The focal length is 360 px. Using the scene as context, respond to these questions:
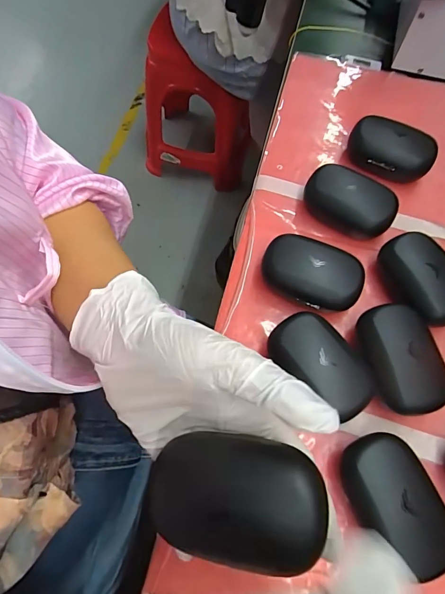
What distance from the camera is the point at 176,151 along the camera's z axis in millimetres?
1245

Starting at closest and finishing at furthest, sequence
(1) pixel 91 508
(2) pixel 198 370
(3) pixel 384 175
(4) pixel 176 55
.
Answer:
(2) pixel 198 370
(1) pixel 91 508
(3) pixel 384 175
(4) pixel 176 55

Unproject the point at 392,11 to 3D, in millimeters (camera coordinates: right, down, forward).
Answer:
(237, -397, 502)

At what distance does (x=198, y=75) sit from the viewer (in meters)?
0.977

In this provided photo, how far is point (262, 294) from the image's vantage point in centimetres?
33.3

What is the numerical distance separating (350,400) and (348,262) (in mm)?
114

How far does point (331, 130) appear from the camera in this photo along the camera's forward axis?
39.1 cm

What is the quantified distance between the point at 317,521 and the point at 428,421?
17.5 centimetres

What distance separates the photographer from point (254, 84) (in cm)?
93.3

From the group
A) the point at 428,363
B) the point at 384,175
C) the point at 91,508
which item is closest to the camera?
the point at 428,363

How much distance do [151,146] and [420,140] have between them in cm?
108.2

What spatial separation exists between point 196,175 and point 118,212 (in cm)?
107.0

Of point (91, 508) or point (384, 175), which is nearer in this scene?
point (91, 508)

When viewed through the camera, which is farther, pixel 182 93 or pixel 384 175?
pixel 182 93

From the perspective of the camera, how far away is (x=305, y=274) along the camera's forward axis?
298 millimetres

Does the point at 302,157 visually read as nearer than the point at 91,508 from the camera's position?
No

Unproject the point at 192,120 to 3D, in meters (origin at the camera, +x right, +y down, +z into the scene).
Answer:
(-0.129, -0.758, 1.547)

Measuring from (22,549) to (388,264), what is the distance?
346 mm

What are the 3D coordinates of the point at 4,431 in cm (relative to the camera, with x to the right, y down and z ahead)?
(-10.7, 6.6, 17.6)

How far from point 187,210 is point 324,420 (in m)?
1.341

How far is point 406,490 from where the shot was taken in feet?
0.769

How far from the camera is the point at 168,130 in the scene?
1.476 metres

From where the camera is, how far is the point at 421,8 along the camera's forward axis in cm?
39.4
